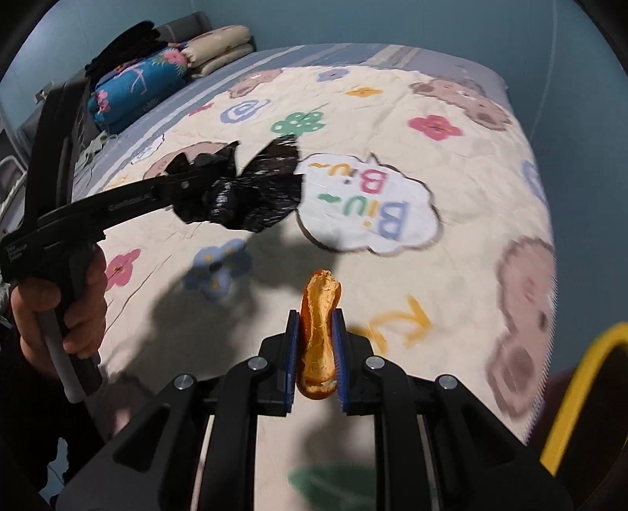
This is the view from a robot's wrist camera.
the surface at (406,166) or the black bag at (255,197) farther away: The surface at (406,166).
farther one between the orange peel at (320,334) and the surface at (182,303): The surface at (182,303).
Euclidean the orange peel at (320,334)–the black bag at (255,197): 4.3 inches.
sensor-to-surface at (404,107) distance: 13.6 inches.
